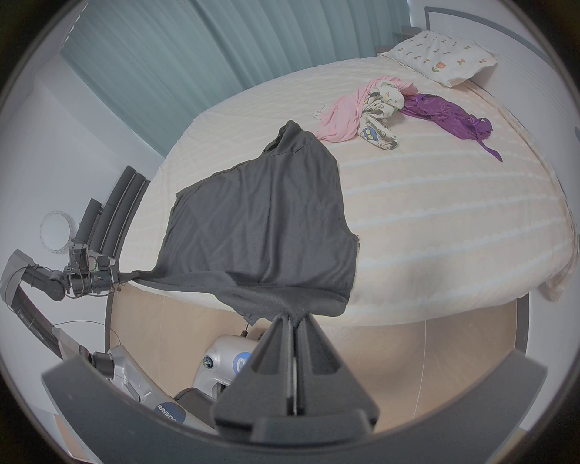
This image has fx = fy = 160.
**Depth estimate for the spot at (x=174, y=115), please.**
Roughly 136.5 centimeters.

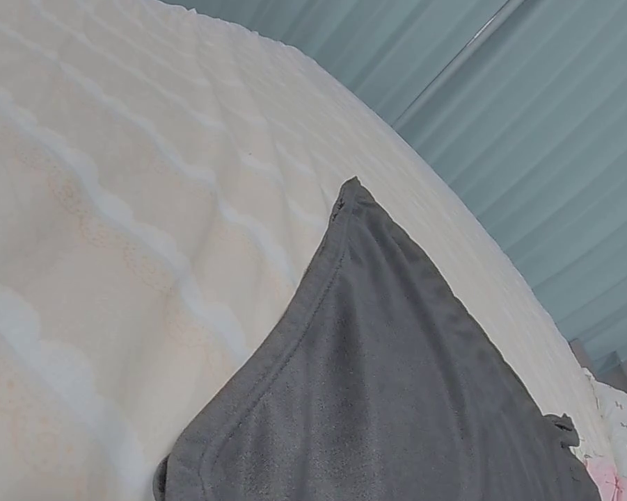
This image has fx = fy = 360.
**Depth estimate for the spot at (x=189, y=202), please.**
Roughly 20.5 centimeters.

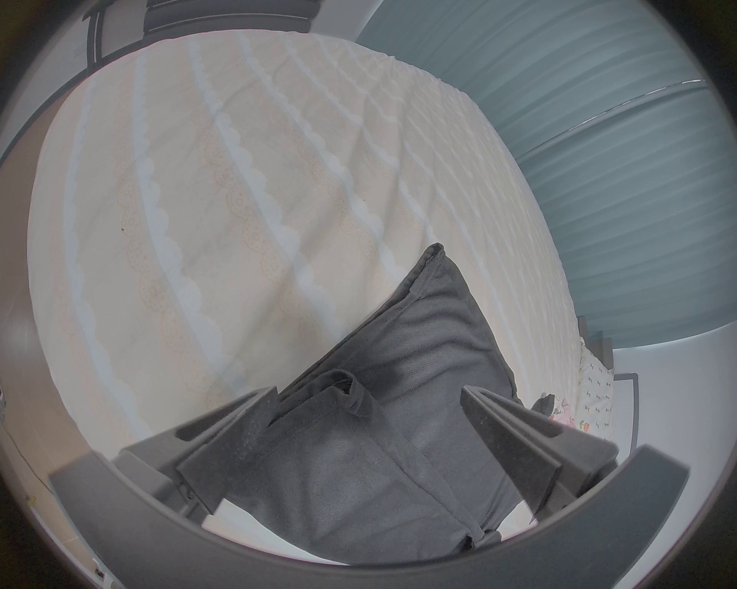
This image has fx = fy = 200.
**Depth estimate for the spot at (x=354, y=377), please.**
Roughly 13.7 centimeters.

